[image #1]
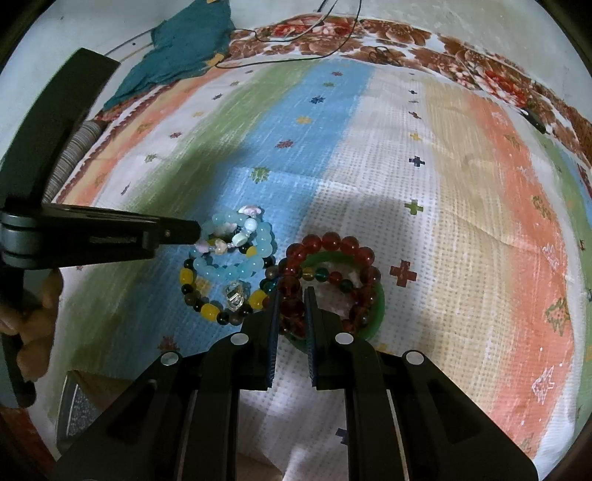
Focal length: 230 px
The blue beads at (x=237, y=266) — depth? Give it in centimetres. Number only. 16.8
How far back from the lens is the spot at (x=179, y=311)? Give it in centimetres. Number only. 15.7
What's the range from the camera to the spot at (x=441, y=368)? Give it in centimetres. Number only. 10.9
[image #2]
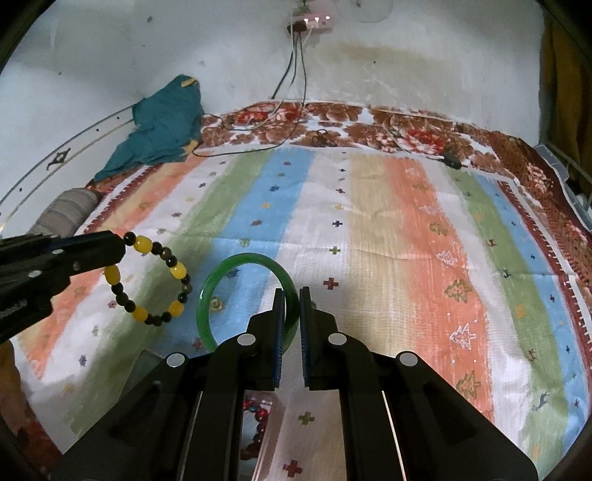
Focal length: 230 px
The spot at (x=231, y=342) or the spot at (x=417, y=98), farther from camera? spot at (x=417, y=98)
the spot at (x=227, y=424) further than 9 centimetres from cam No
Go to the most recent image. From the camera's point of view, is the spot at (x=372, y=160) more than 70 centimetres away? No
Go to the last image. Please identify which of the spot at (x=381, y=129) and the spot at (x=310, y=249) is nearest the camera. spot at (x=310, y=249)
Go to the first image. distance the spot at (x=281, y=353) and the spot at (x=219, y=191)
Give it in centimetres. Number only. 15.8
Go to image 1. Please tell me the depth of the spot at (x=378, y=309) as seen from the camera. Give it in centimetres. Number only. 13.1
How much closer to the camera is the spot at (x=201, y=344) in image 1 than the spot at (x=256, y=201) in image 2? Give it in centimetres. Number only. 30.6
